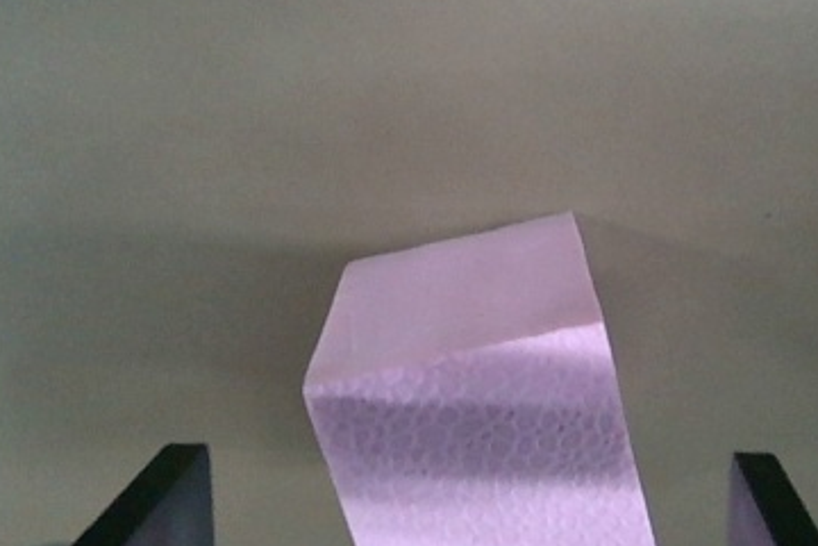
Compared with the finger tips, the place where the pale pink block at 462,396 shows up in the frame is higher.
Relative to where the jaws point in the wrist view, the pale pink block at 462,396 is 1.9 centimeters up.
